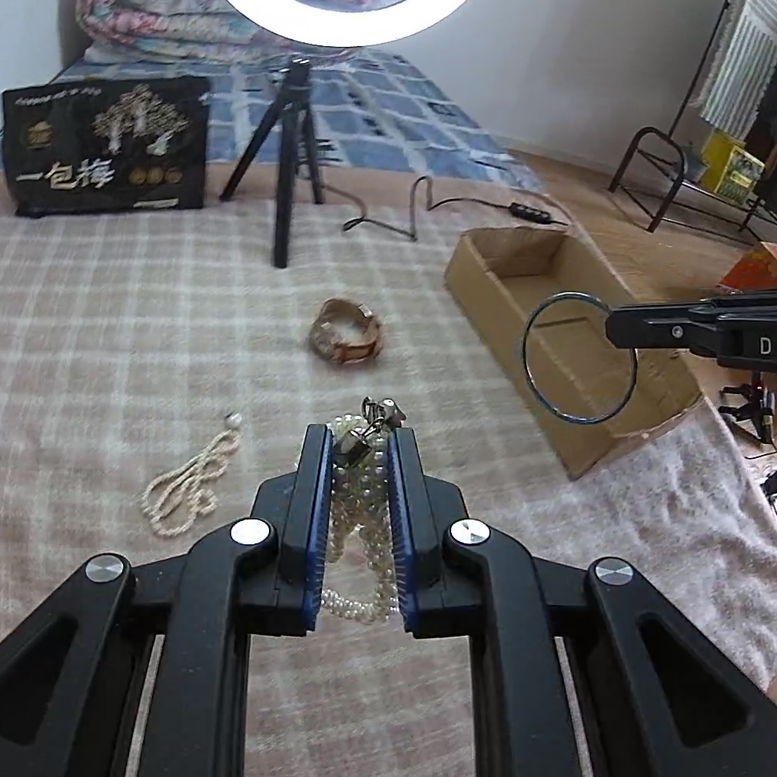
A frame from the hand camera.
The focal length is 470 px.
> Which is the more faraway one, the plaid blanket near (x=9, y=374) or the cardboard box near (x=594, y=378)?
The farther one is the cardboard box.
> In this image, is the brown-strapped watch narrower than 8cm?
yes
